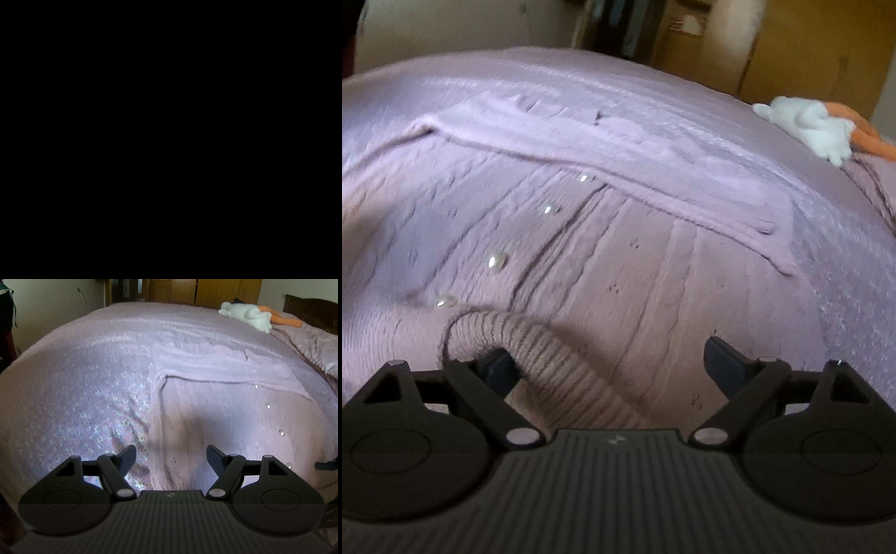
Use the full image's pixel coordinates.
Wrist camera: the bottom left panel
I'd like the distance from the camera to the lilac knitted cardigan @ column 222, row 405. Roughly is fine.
Maybe 27 cm.
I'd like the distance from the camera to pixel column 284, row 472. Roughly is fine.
Maybe 7 cm.
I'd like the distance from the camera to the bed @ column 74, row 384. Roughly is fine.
Maybe 28 cm.
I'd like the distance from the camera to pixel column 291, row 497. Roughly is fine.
Maybe 4 cm.
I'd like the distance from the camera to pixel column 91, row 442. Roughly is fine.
Maybe 20 cm.
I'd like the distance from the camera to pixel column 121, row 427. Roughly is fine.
Maybe 21 cm.
